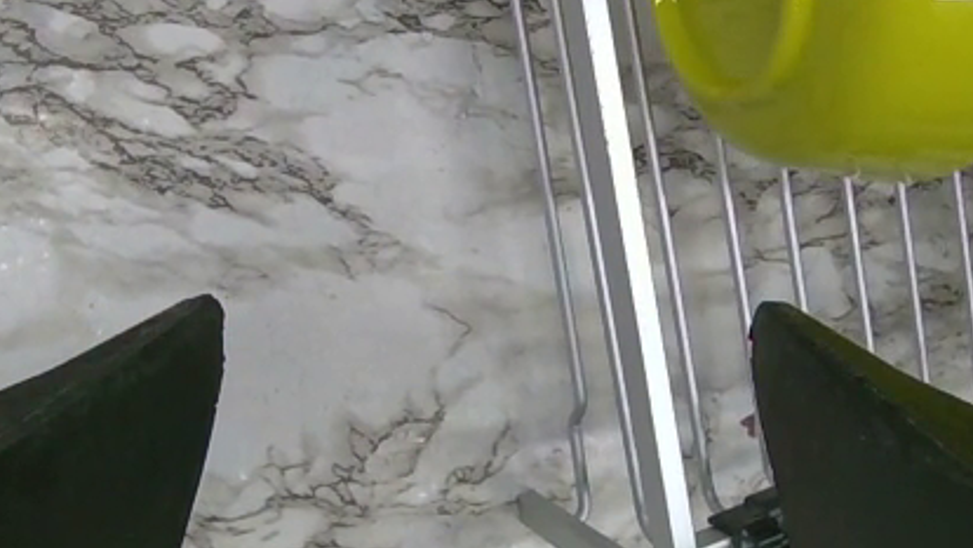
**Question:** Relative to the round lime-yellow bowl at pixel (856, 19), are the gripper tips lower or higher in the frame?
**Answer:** Lower

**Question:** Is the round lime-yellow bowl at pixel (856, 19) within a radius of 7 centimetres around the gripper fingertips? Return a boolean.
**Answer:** False

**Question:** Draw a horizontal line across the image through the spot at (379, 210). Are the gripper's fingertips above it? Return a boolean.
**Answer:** False

